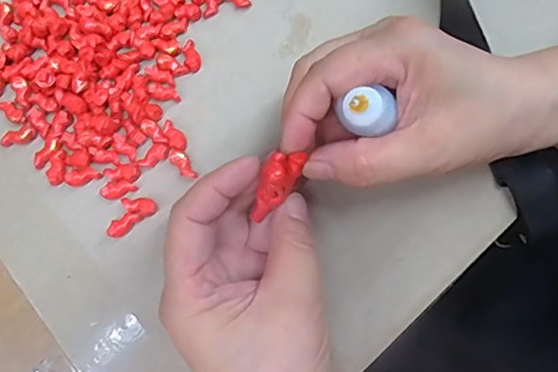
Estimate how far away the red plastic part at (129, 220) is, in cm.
26.0
